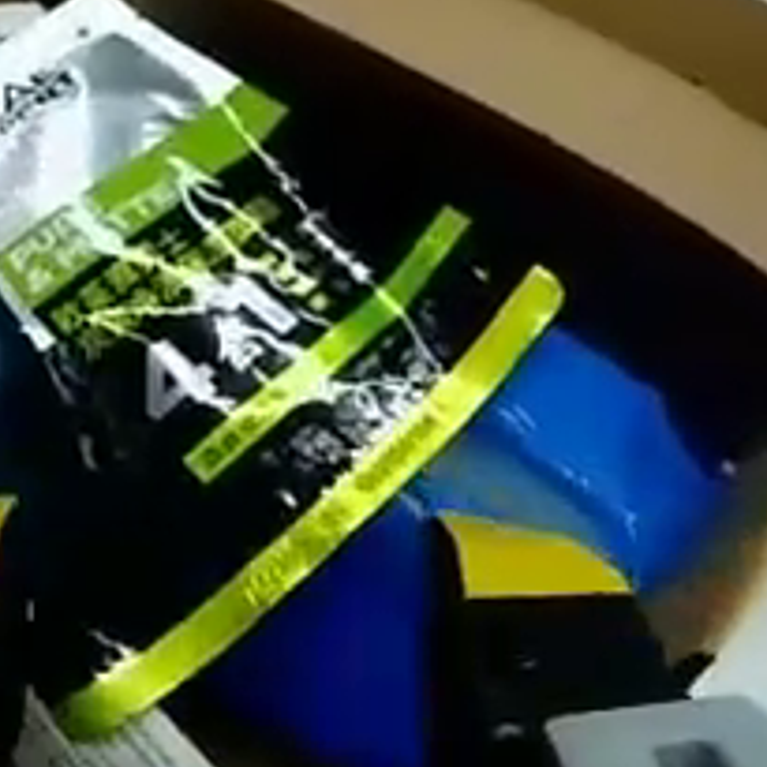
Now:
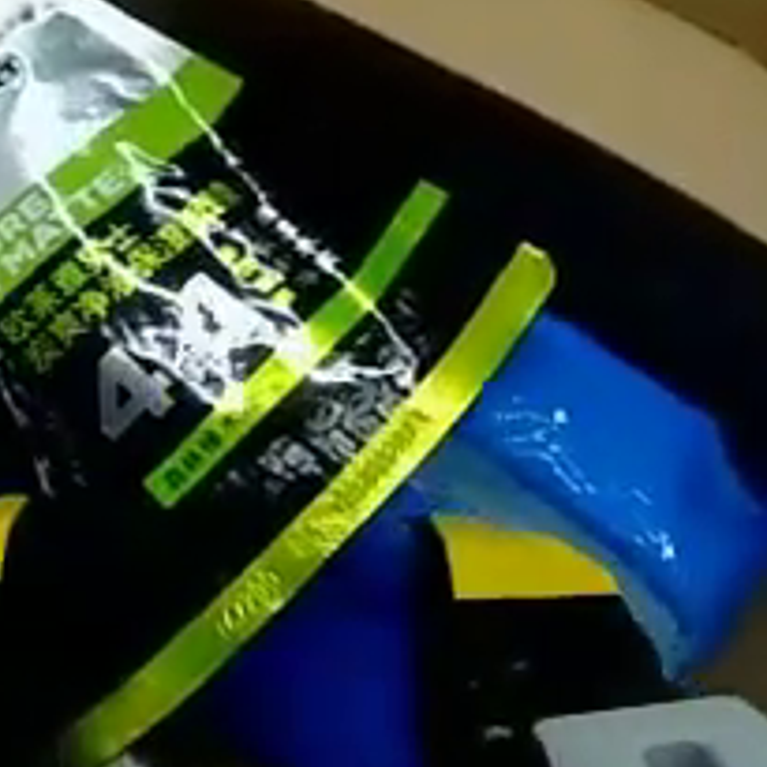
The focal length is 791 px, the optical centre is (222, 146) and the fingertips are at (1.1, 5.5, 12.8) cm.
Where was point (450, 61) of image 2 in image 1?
[476, 95]
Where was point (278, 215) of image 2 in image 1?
[317, 228]
